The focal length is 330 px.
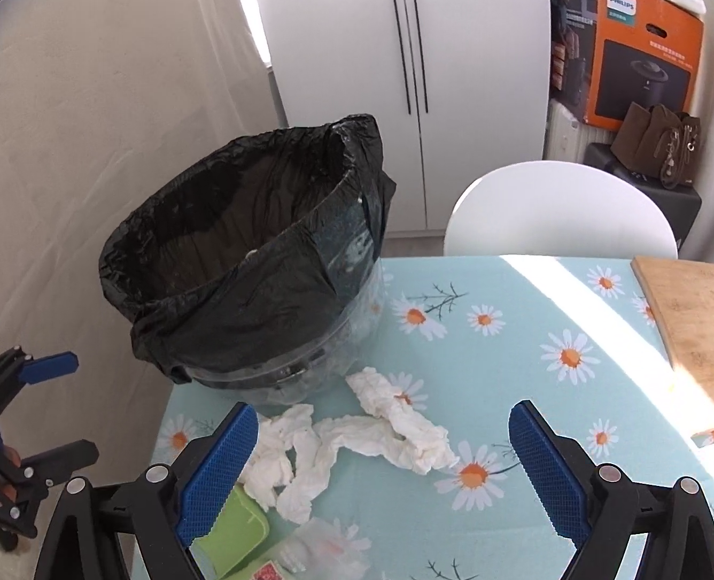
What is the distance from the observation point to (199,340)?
0.18 m

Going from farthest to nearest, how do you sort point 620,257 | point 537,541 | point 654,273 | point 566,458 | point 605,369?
point 620,257, point 654,273, point 605,369, point 537,541, point 566,458

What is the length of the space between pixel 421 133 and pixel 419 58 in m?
0.30

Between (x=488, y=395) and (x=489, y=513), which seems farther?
(x=488, y=395)

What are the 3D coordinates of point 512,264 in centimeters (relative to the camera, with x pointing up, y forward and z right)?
(3.4, 37.3, 19.0)

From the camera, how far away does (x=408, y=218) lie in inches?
56.98

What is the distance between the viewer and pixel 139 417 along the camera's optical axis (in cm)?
48.1

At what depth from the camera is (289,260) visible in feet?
0.59

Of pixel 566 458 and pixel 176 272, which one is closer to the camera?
pixel 566 458

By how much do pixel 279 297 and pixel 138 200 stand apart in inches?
20.64

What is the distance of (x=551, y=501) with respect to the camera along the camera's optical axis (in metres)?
0.06

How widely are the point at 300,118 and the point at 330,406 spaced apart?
45.58 inches

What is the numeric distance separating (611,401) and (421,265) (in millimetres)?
269

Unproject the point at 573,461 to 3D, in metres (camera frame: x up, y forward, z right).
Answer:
(-0.044, 0.064, 0.057)

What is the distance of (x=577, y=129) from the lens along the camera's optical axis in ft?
2.62

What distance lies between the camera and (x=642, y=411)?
8.52 inches

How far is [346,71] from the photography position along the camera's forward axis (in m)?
0.98

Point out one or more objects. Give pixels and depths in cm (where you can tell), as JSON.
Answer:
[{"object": "white chair", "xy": [562, 211], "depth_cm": 40.3}, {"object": "fridge", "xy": [407, 67], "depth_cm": 93.9}, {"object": "brown bag", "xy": [658, 141]}, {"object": "wooden cutting board", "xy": [712, 334]}, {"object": "green wrapper", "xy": [236, 537], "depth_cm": 20.0}, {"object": "orange box", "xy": [642, 56]}]
